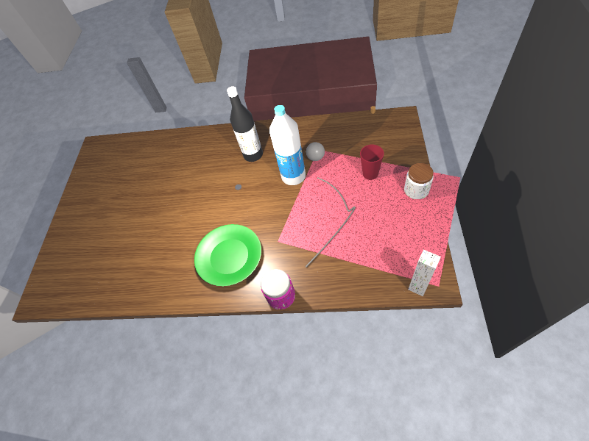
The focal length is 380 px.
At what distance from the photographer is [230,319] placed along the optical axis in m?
1.815

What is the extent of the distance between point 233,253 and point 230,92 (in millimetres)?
506

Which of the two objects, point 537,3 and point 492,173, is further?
point 492,173

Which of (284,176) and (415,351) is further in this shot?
(415,351)

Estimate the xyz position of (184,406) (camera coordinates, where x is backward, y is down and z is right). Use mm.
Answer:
(-1637, 811, -478)

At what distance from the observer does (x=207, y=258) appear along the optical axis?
120.6cm

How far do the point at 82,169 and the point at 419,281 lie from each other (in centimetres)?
132.7

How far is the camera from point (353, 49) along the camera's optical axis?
2.366m

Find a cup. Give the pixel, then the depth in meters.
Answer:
[371, 155], 1.266 meters

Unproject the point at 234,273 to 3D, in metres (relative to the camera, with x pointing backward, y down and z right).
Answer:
(-1.166, 0.165, -0.186)

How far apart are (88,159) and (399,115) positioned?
1243 millimetres

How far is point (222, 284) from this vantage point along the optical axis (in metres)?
1.138

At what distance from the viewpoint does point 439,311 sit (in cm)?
170.9

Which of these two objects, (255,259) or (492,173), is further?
(492,173)

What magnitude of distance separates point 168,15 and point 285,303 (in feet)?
7.004

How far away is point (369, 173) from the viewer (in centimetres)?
125.7

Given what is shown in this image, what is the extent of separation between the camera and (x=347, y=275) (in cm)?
112.2

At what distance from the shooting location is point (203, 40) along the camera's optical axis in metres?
2.553

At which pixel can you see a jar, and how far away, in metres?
(419, 181), 1.145 metres
